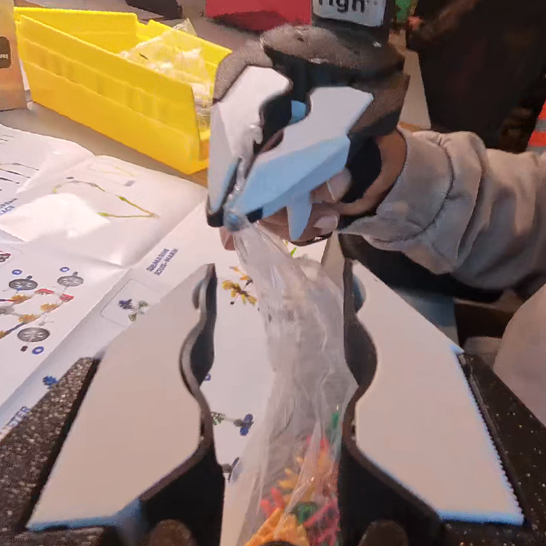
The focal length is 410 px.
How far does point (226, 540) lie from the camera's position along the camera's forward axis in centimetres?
19.4

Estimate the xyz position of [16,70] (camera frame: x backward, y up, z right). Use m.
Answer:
(-0.545, 0.243, -0.311)

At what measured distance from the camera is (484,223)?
32.7 cm

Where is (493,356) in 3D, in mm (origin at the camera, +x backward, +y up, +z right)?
(-350, -75, 194)

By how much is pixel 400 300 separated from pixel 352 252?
31.5 cm

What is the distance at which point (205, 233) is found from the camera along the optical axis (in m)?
0.412

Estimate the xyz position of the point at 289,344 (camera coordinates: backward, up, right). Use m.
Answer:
(-0.170, -0.031, 0.007)

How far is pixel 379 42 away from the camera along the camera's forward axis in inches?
9.12

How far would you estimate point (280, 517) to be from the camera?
17.8 cm

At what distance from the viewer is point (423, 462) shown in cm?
6.7

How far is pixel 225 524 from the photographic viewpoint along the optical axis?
0.653 ft

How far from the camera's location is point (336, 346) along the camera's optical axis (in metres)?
0.171

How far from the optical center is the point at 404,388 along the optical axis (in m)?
0.083
